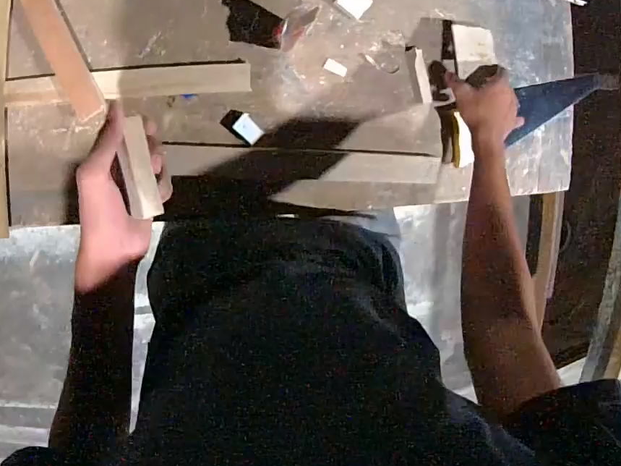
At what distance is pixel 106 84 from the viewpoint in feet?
1.81

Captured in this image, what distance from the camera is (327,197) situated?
673 millimetres

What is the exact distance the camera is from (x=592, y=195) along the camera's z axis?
1432 mm

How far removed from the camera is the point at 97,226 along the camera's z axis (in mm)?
325

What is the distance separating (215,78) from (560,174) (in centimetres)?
65.2

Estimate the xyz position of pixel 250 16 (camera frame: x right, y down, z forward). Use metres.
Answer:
(-0.081, -0.305, 0.578)

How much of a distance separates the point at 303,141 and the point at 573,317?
150.2 centimetres

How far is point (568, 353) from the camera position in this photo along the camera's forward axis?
1.59 metres

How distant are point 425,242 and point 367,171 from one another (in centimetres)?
96.8

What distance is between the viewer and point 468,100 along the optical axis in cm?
54.9

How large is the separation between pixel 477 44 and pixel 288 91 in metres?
0.30

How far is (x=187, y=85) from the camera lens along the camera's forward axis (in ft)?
1.92

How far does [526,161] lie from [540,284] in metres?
1.01

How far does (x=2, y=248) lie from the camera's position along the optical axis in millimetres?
1197

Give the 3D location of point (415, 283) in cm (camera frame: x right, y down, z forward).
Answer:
(39.0, 19.2, 163.0)

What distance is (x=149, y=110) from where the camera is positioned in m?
0.58

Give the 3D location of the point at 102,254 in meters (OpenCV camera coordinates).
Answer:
(-0.166, 0.021, 0.333)
